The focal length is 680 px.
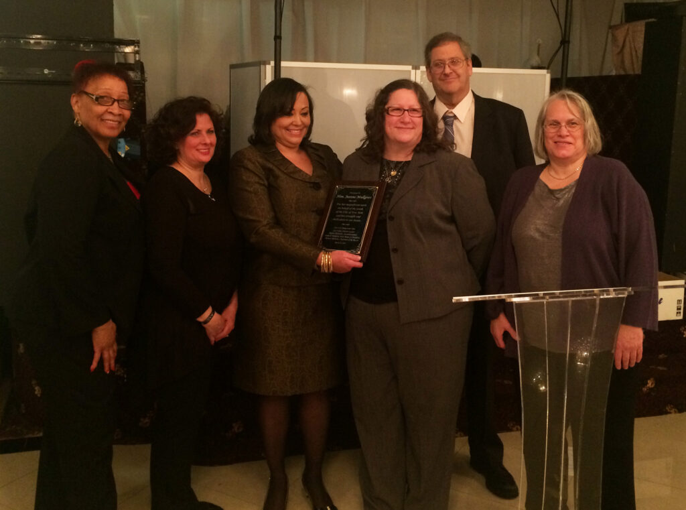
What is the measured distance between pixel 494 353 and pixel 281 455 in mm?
1049

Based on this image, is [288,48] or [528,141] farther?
[288,48]

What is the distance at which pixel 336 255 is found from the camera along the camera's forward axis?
215cm

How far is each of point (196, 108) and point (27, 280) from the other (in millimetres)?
768

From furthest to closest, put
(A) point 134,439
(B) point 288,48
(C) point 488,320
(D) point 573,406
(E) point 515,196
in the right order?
(B) point 288,48, (A) point 134,439, (C) point 488,320, (E) point 515,196, (D) point 573,406

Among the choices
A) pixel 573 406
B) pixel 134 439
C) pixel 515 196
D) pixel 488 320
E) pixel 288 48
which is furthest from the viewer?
pixel 288 48

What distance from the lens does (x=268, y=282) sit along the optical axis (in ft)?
7.73

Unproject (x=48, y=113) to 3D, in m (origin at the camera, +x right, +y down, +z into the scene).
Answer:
(-1.32, -0.63, 3.05)

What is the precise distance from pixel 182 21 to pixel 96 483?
303 cm

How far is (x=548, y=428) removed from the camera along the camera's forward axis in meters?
1.81

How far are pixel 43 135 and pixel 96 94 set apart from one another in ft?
3.85

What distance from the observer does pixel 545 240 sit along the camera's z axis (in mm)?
2037

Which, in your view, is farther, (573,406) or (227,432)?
(227,432)

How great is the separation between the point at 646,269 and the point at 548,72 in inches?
85.7

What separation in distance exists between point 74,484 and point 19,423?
3.50 ft

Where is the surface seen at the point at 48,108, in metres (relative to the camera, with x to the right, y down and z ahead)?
(-1.32, -0.66, 3.05)

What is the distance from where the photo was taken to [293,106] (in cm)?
229

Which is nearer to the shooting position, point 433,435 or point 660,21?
point 433,435

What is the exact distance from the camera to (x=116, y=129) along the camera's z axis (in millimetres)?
2115

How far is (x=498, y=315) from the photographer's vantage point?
2.24 meters

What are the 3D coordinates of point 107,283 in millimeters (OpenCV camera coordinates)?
(-723, 86, 2088)

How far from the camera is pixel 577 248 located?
1.97 m

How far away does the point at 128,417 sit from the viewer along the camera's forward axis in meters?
3.01
